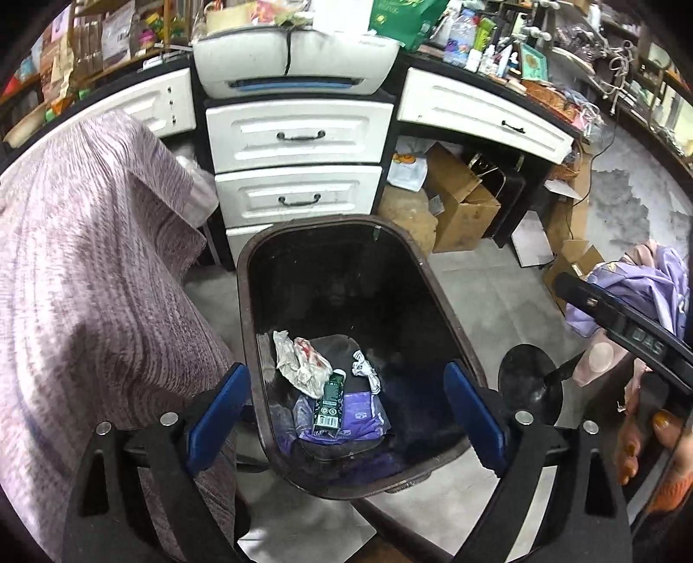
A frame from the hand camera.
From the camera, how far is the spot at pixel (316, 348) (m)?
It's about 0.542 meters away.
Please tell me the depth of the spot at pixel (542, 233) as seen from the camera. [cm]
Roughly 121.7 centimeters.
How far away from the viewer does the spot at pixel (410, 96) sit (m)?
I'd estimate 0.504 meters.
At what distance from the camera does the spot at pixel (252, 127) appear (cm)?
I'd say 48.7 centimeters.
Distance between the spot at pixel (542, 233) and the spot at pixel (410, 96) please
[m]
roughly 1.219 meters
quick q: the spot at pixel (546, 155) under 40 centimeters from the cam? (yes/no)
No.
